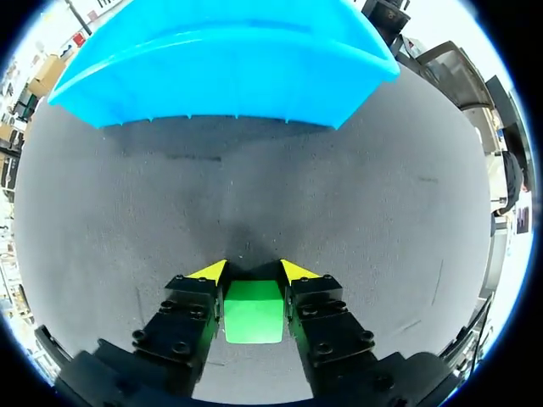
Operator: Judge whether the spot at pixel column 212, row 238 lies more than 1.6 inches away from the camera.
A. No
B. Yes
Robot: B.
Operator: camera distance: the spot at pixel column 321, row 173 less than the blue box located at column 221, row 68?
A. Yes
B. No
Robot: B.
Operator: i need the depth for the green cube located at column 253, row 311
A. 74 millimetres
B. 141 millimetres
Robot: A.
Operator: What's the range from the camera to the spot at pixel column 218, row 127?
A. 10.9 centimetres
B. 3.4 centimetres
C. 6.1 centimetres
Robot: A.
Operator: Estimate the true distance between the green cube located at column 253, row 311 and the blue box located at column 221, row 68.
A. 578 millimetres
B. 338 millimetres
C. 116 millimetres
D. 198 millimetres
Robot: C.
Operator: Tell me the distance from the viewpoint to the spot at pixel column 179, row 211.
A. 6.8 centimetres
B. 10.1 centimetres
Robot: B.
